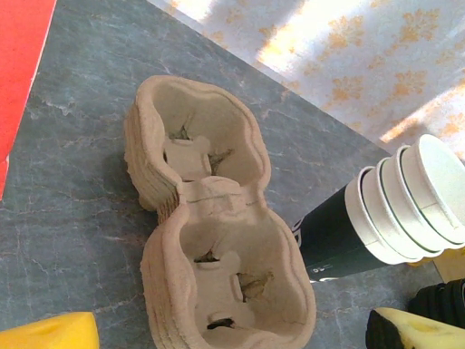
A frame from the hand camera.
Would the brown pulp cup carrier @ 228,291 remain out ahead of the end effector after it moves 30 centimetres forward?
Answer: No.
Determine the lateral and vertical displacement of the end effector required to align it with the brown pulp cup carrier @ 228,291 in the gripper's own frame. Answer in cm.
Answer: 0.1 centimetres to the left, then 10.2 centimetres down.
